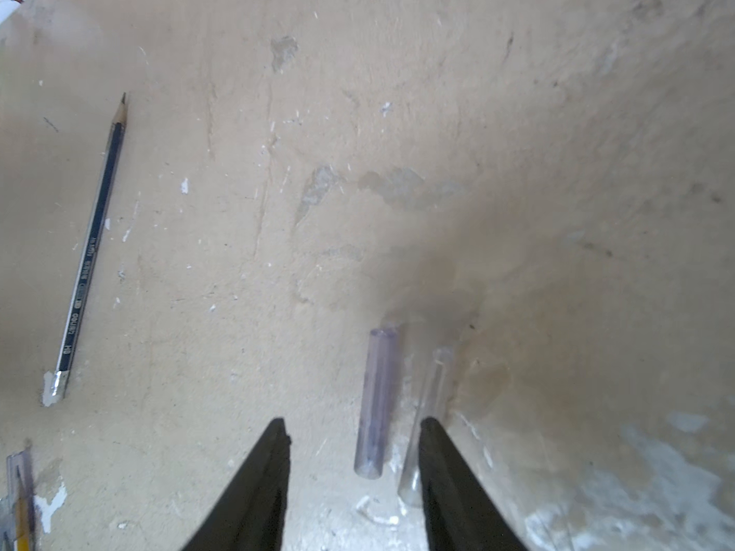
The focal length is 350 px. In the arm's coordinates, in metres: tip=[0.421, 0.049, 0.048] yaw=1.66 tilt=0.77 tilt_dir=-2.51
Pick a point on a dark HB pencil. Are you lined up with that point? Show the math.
Dark HB pencil: at (53, 395)
Spot straight below the gripper: (397, 406)
Error right in the picture ≈ -0.233 m
Error up in the picture ≈ -0.022 m (measured in the arm's xy plane; from this camera angle, the point appears above the landing spot)
Picture right, in the arm's axes = (cos(yaw), sin(yaw)) = (cos(1.66), sin(1.66)) = (-0.089, 0.996)
Picture up, in the arm's axes = (-sin(yaw), cos(yaw)) = (-0.996, -0.089)
Move = error right × picture right + error up × picture up = -0.233 × (-0.089, 0.996) + (-0.022) × (-0.996, -0.089) = (0.043, -0.230) m
New position = tip + move = (0.421, 0.049) + (0.043, -0.230) = (0.464, -0.181) m
Distance to move = √(0.043² + (-0.230)²) = 0.234 m
Lined up (within 0.02 m)? 0.234 ≥ 0.02, so no
